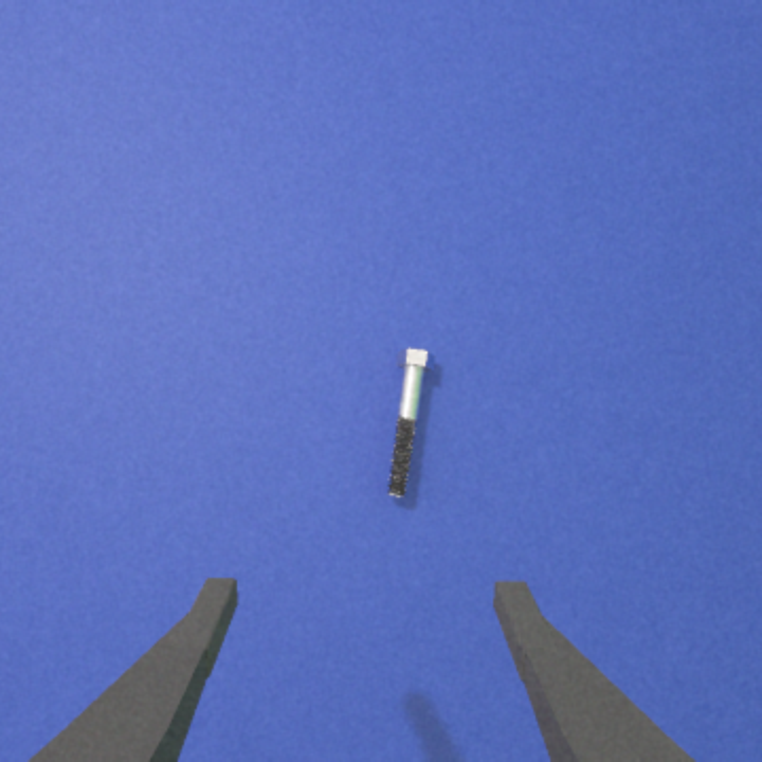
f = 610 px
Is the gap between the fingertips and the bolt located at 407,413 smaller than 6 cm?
No.
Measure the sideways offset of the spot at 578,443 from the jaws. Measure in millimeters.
Around 81 mm to the right.
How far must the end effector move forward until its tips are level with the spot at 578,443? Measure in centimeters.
I'd say 9.8 cm.
